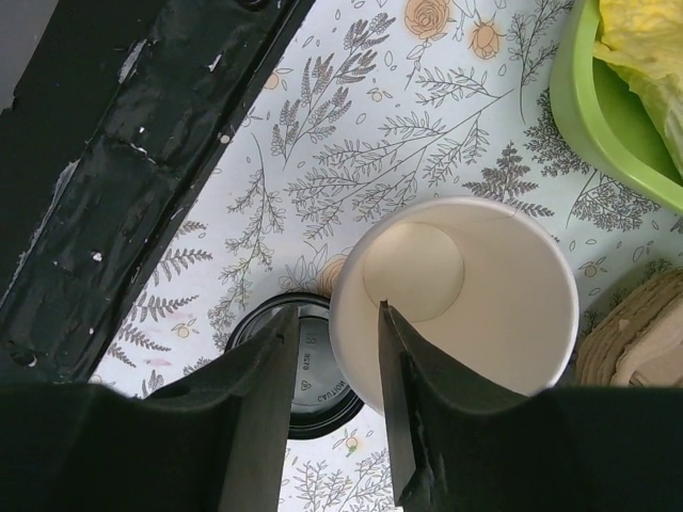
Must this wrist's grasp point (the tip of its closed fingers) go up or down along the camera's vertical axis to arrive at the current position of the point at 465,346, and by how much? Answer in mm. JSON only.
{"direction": "down", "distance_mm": 26}

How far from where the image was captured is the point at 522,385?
0.557 feet

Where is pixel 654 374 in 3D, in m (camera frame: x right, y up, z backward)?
(0.190, -0.069, -0.252)

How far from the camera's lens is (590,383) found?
0.220 meters

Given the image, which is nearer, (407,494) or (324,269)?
(407,494)

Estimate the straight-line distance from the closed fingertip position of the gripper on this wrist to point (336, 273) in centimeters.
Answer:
12.8

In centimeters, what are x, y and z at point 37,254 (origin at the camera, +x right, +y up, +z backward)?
(-20.5, 0.4, -28.0)

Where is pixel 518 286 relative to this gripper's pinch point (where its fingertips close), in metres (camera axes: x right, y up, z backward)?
(0.081, 0.007, -0.041)

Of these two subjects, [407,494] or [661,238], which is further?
[661,238]

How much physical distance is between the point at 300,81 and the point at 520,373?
0.206 meters

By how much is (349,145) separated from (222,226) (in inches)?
3.83

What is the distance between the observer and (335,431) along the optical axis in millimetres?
292

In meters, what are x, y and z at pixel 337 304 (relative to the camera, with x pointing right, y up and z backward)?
(-0.002, -0.016, -0.157)

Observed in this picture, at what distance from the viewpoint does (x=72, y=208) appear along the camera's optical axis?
0.275 m

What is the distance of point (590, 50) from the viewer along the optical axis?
17.9 cm

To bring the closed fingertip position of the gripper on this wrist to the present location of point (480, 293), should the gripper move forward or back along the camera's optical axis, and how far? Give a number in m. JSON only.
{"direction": "forward", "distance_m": 0.082}

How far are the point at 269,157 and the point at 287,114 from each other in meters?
0.029

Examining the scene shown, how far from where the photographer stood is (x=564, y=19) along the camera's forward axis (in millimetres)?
251

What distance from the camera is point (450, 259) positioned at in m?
0.257

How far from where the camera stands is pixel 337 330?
0.158m

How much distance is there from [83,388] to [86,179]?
0.286 m

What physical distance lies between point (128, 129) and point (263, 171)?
0.091m

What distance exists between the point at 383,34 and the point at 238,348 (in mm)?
227

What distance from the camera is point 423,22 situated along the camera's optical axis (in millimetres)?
253
